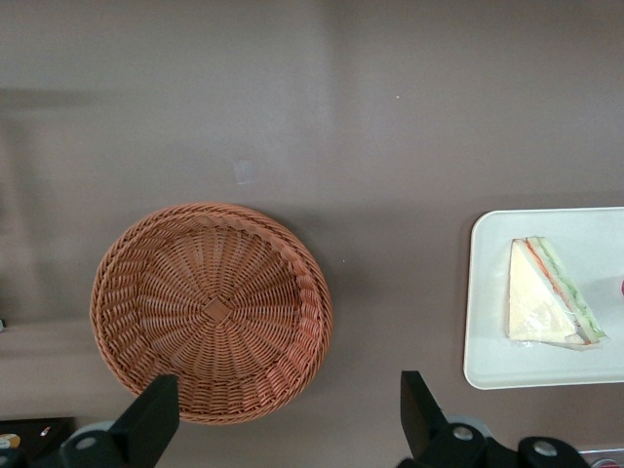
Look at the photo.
my fingertips and the reddish-brown woven basket at (211, 296), less than 300 millimetres apart?
no
